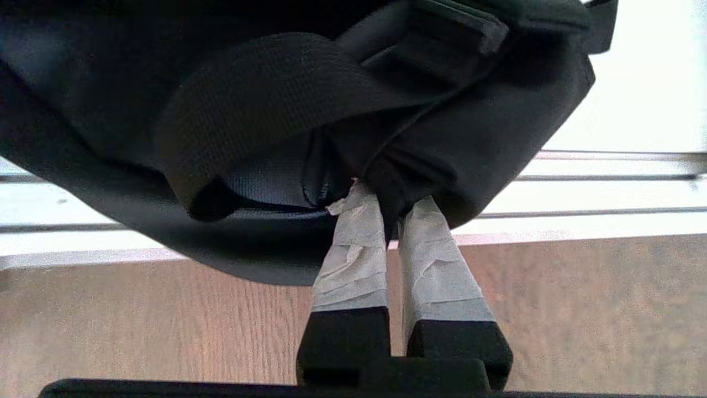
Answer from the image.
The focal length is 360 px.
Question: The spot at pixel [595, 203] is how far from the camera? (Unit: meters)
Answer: 0.442 m

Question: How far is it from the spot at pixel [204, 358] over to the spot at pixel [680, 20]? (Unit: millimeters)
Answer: 686 mm

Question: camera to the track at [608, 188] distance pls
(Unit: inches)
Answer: 17.5 in

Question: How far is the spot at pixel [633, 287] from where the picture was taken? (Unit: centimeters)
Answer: 54.8 cm

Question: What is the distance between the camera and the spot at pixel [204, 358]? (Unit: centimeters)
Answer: 39.8 cm

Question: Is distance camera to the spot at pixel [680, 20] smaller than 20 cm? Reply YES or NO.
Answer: NO

